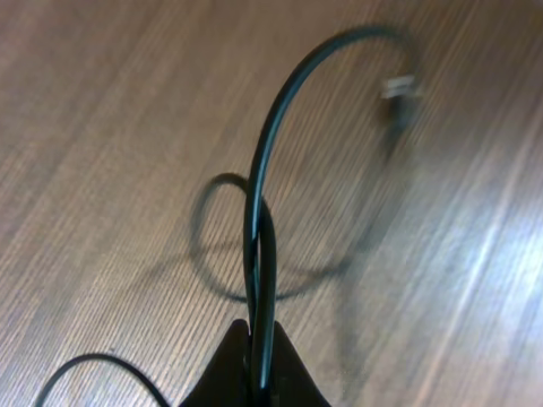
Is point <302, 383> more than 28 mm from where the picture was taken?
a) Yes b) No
a
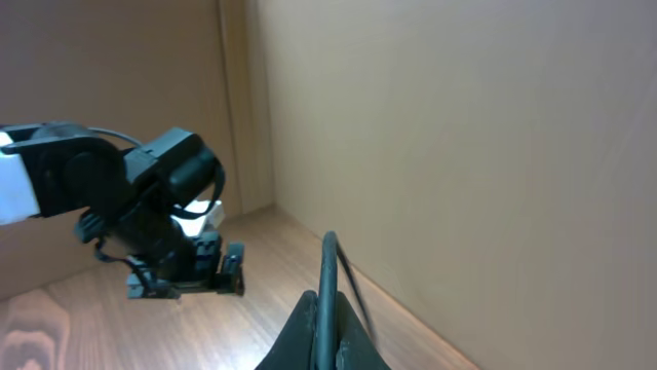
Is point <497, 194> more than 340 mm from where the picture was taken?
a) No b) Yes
b
